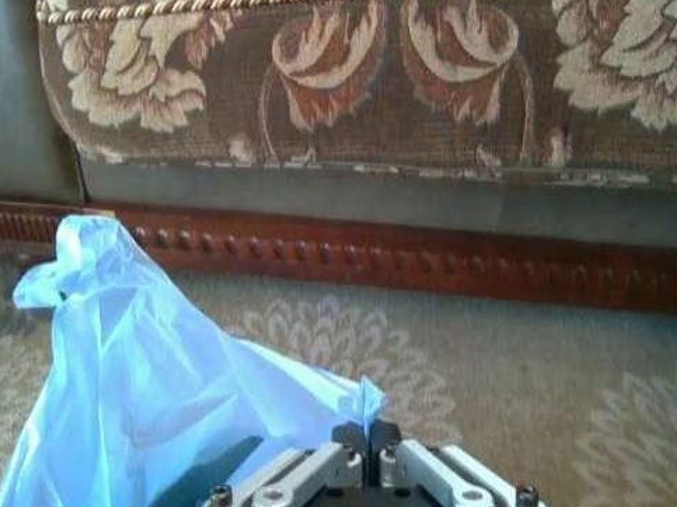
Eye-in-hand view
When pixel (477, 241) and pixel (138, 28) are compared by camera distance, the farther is pixel (477, 241).
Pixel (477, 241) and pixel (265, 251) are 33.6 centimeters apart.
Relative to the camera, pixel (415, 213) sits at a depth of 71.1 centimeters.
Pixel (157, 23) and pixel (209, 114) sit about 9.8 centimeters from each other.
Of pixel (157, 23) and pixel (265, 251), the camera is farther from pixel (265, 251).
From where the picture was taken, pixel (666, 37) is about 51.2 centimeters away.
